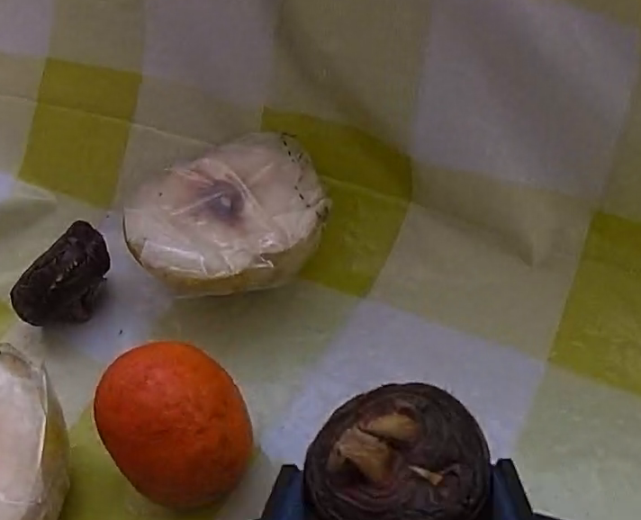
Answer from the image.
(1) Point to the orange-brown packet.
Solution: no orange-brown packet in view
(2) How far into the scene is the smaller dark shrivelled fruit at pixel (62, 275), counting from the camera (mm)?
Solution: 163
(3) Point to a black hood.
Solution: black hood not found
